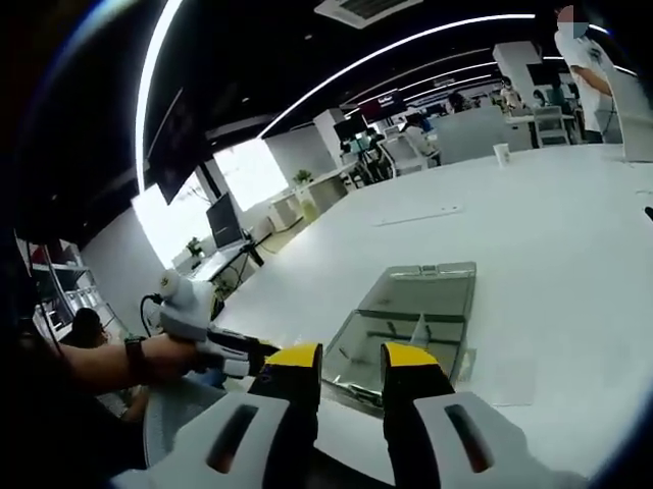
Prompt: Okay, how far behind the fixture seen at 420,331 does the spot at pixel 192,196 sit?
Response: 130.2 inches

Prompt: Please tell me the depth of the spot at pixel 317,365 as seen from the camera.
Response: 3.2 inches

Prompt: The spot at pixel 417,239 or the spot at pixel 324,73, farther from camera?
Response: the spot at pixel 324,73

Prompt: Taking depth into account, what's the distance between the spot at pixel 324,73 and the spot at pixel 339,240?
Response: 171.8 inches

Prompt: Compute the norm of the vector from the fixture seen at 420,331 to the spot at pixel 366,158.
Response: 174.3 inches

